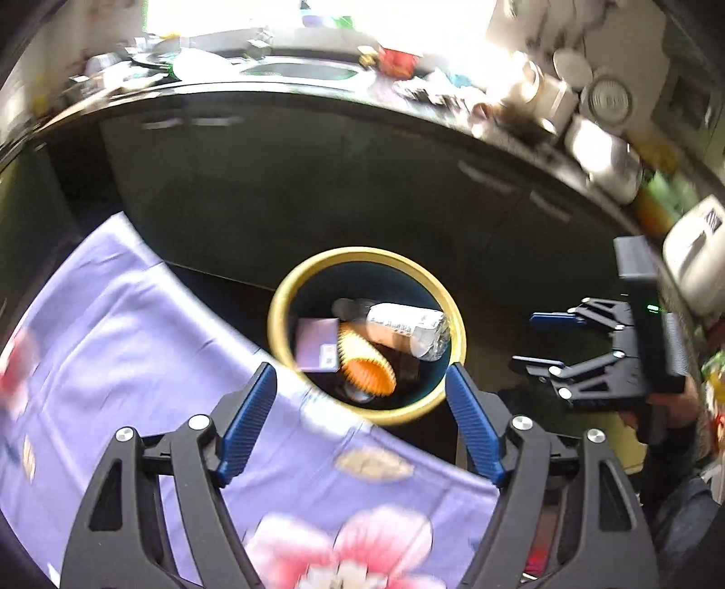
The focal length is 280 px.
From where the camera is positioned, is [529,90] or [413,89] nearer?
[413,89]

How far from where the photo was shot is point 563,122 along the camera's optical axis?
606mm

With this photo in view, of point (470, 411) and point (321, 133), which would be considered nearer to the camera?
point (470, 411)

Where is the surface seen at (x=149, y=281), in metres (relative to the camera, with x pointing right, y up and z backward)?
(-0.218, 0.016, -0.228)

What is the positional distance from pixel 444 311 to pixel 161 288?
33.5cm

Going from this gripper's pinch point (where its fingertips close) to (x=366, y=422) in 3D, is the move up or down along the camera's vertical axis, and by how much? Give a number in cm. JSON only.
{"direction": "down", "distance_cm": 6.4}

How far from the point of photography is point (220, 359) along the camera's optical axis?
20.9cm

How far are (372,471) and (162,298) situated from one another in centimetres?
24.5

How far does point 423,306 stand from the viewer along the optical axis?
383 millimetres

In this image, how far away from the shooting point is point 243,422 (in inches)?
3.08

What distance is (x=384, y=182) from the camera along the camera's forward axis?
22.47 inches

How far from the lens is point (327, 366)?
33.8 centimetres

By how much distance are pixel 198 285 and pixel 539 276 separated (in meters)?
1.197

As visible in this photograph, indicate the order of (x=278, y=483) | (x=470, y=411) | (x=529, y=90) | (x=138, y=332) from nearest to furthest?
1. (x=470, y=411)
2. (x=278, y=483)
3. (x=138, y=332)
4. (x=529, y=90)

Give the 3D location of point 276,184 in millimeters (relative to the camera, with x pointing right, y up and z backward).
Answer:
(-202, 272, -613)

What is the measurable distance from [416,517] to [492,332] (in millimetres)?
952

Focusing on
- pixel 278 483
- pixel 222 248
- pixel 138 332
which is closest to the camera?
pixel 278 483

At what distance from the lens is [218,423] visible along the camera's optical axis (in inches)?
2.90

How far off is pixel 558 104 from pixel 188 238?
1.339 metres

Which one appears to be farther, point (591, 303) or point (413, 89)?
point (413, 89)

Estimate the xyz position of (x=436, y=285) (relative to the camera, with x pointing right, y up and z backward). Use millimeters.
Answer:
(102, 16, -364)

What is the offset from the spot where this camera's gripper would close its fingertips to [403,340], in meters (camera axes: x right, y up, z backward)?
(0.051, -0.015, -0.186)

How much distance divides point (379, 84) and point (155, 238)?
0.949 meters

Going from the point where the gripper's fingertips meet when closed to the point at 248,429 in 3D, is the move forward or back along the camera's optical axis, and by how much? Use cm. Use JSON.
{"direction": "back", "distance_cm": 4.9}

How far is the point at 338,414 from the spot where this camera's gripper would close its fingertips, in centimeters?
9.5

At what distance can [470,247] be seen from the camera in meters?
0.676

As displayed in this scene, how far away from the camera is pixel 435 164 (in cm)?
51.0
